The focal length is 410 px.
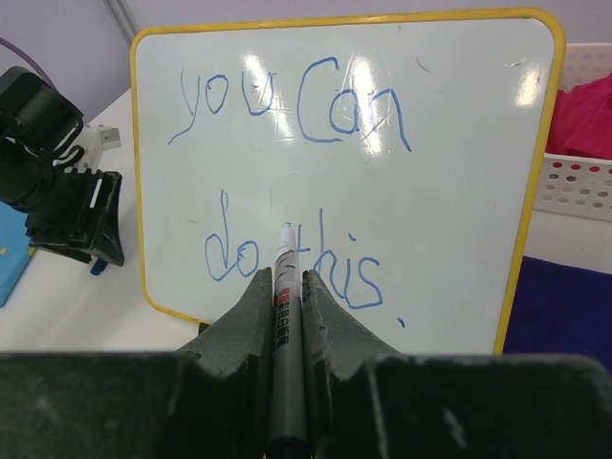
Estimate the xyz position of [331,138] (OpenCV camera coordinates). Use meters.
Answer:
(0.019, -0.069, 0.312)

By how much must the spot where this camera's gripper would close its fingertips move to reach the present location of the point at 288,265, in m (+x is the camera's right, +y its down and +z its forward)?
(-0.001, -0.004, 0.005)

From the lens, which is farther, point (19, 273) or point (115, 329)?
point (19, 273)

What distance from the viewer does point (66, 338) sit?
0.470m

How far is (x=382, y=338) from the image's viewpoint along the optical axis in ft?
1.084

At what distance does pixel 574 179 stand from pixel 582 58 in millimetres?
191

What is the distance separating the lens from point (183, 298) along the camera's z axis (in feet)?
1.353

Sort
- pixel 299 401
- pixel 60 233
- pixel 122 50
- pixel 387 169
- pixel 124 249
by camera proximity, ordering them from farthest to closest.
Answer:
pixel 122 50, pixel 124 249, pixel 60 233, pixel 387 169, pixel 299 401

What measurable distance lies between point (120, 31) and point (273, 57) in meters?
0.732

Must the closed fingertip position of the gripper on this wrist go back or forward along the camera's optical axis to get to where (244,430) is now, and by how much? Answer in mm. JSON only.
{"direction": "back", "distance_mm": 87}

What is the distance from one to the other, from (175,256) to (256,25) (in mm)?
224

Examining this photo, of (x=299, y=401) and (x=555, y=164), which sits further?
(x=555, y=164)

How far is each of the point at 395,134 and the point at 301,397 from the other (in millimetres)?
235

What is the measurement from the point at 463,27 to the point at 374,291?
19.1 centimetres

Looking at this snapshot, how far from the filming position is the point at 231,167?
1.165 ft

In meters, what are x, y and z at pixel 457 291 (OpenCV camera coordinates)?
(0.108, 0.044, 0.297)

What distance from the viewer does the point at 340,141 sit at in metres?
0.309

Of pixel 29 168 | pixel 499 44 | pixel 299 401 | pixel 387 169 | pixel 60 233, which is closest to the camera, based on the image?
pixel 299 401

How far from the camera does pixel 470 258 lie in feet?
0.945

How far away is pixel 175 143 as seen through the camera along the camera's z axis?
0.375 meters

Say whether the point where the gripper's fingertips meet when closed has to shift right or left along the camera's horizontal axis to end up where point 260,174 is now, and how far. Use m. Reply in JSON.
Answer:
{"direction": "left", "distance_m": 0.032}

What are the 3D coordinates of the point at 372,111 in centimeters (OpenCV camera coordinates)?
(4.7, -8.4, 29.5)

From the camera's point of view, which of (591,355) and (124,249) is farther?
(124,249)

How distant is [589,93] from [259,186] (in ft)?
1.247

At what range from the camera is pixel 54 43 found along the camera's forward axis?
76.6 cm

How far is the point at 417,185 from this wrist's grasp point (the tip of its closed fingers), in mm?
173

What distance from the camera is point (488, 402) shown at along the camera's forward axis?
0.032 metres
